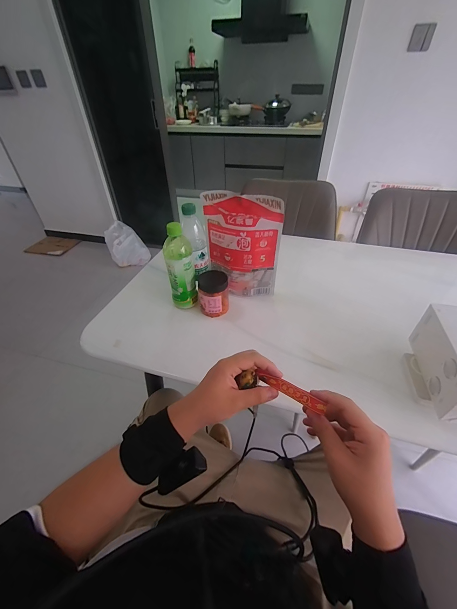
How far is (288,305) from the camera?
679 mm

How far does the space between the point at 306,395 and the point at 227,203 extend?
0.432 meters

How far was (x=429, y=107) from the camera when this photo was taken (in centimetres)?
151.4

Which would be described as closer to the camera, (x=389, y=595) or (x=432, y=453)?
(x=389, y=595)

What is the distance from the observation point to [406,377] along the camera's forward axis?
20.17 inches

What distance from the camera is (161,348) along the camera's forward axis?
62.7 cm

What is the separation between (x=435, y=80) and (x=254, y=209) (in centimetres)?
173.0

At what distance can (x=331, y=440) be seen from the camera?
30.8cm

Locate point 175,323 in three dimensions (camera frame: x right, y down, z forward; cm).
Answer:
(-13.5, 4.9, 66.2)

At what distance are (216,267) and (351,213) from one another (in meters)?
1.545

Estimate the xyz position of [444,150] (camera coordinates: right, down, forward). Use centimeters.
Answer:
(134.7, -96.1, 162.3)

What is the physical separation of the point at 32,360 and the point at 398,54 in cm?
271.5

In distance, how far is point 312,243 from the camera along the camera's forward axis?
103.9cm

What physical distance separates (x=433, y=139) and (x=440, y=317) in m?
1.789

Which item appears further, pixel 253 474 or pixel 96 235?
pixel 96 235

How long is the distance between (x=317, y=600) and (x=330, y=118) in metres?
2.008

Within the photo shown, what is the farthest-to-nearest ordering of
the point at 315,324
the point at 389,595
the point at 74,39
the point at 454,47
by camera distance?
1. the point at 74,39
2. the point at 454,47
3. the point at 315,324
4. the point at 389,595

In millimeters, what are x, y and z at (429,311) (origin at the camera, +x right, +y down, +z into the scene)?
(380, 14, 493)

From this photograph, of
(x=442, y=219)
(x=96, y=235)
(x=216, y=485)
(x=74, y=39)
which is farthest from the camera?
(x=96, y=235)

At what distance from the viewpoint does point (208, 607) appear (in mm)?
307

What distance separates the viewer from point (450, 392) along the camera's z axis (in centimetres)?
40.6

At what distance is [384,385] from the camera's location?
20.81 inches

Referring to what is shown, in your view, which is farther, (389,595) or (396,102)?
(396,102)
